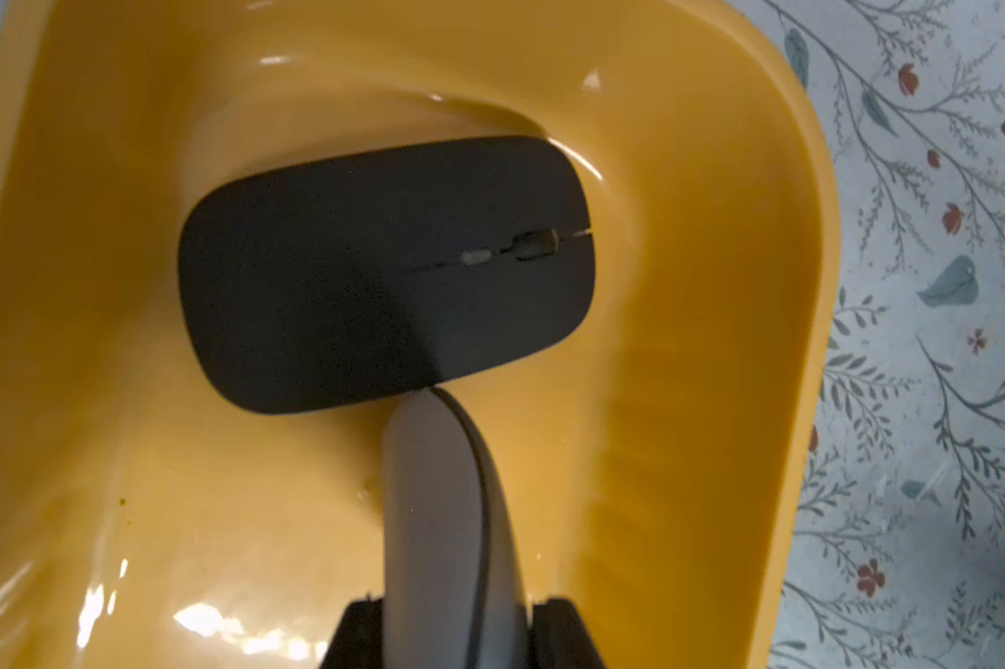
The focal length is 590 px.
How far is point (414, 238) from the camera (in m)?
0.14
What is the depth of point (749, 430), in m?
0.14
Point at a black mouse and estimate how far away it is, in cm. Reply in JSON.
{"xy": [387, 270], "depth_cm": 14.3}
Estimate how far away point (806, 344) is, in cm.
12.9
